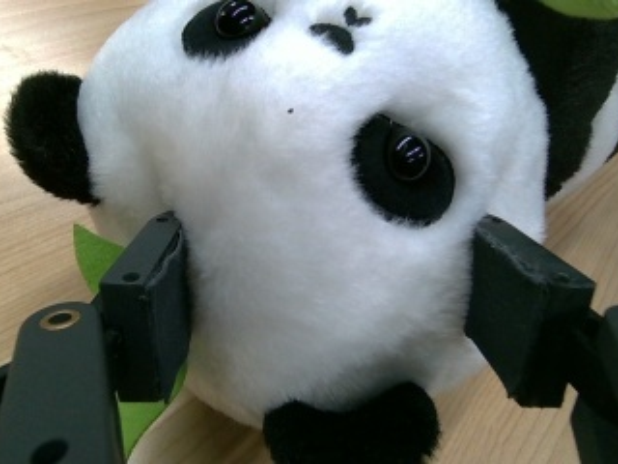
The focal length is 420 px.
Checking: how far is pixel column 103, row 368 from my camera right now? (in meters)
Approx. 0.055 meters.

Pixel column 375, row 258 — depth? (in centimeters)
Approx. 9.1 centimeters.

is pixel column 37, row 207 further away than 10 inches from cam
No.

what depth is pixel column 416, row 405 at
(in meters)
Approx. 0.094 meters.

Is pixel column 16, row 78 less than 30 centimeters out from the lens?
Yes.

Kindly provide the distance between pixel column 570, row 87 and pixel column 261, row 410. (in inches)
Approx. 4.2 inches.

